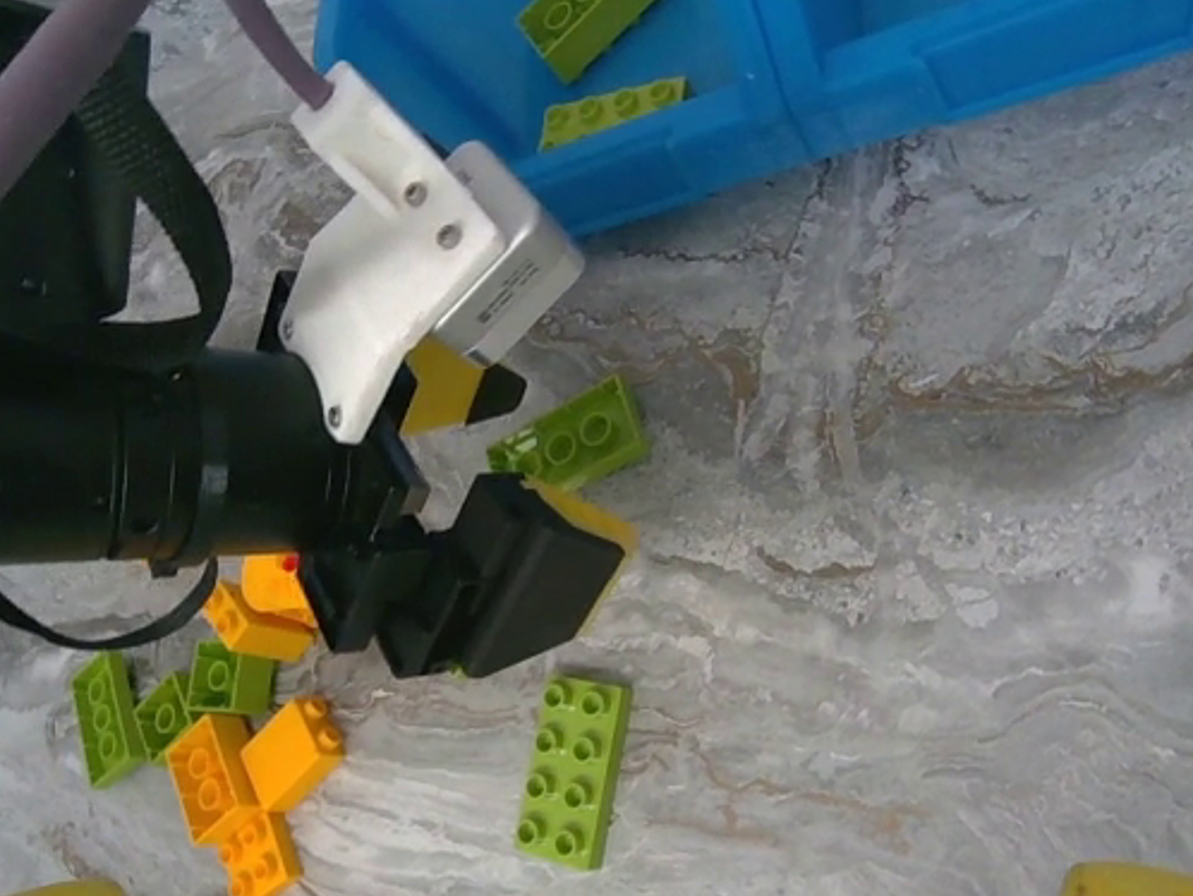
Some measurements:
If the camera were level and pointing due north, would the blue bin at (803, 70) be toward the west or east? East
Is it wrong to say that the orange brick at (298, 751) sits left of the green brick at (585, 717) from the camera's point of view? No
